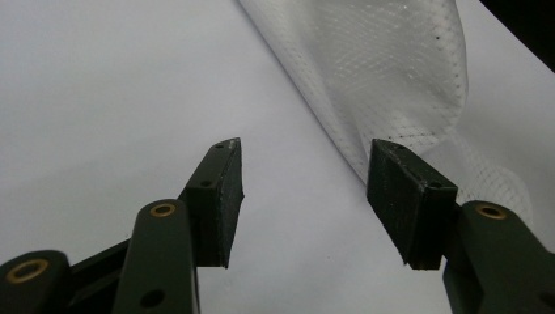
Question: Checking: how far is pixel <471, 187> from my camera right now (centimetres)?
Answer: approx. 24.8 centimetres

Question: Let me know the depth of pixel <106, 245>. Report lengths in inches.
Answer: approx. 5.6 inches

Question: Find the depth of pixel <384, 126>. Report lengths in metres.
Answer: approx. 0.205 metres

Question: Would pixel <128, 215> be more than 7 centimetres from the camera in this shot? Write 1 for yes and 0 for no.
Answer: 1

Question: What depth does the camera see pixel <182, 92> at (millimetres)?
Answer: approx. 197 millimetres

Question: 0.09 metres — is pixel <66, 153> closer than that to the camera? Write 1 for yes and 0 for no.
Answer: 0

